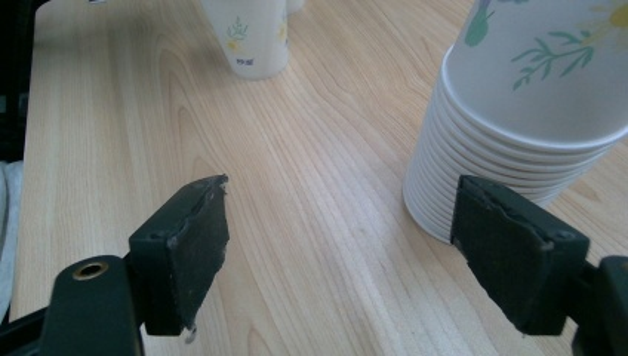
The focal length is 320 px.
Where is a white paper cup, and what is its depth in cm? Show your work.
Pixel: (249, 24)
Opposite edges: (218, 40), (286, 40)
Apparent size = 286 − 218 = 68 px
Real size ≈ 5.5 cm
Distance from the camera = focal length × real size ÷ apparent size = 320 × 5.5 ÷ 68 = 25.9 cm
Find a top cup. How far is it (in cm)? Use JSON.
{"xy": [536, 63], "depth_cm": 9.3}
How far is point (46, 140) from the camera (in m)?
0.257
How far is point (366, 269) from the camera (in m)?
0.186
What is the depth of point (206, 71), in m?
0.290
